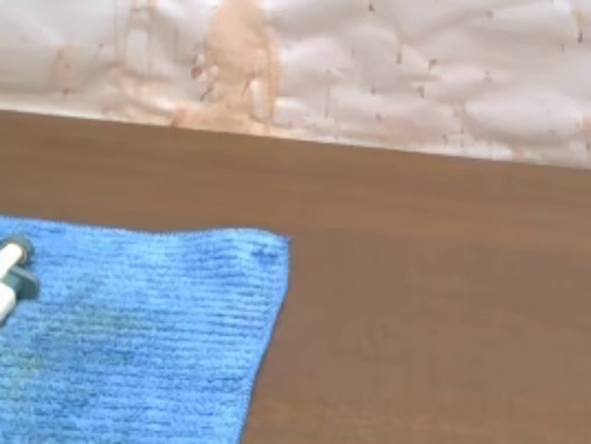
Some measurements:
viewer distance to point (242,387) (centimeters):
35.1
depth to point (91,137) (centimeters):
59.7
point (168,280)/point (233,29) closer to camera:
point (168,280)
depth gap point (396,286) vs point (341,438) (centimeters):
10.6
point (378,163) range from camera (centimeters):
58.3
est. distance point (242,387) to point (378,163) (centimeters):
28.1
